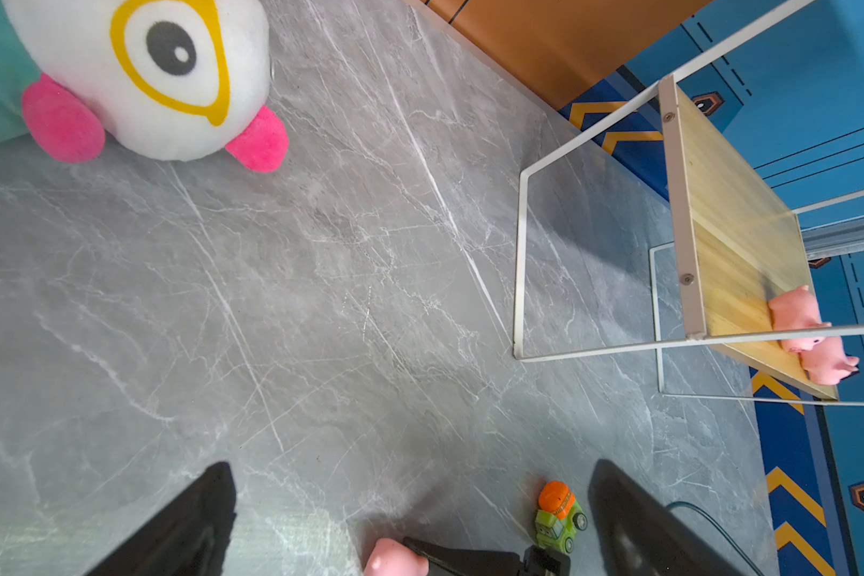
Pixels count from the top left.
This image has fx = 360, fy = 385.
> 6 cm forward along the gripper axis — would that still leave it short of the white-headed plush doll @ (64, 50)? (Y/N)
Y
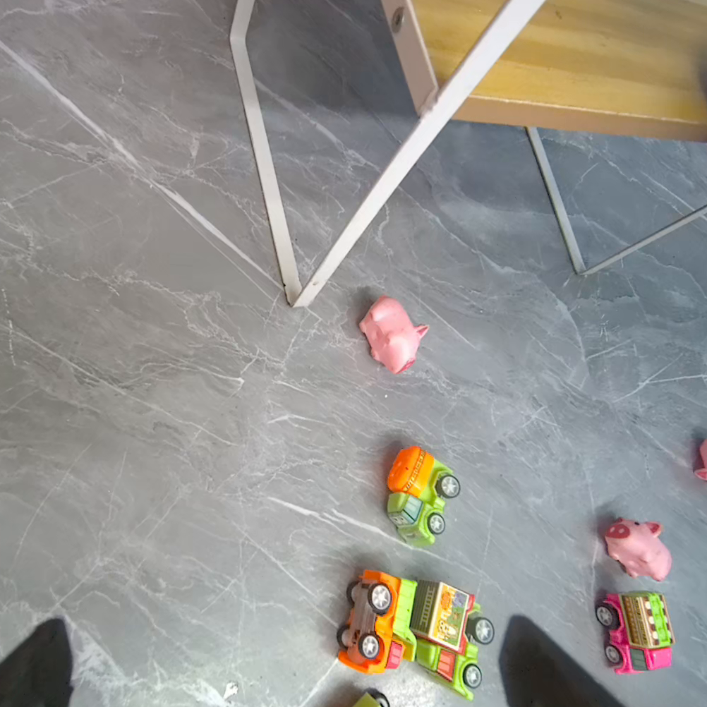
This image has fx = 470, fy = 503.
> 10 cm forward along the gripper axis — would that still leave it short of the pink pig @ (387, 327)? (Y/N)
Y
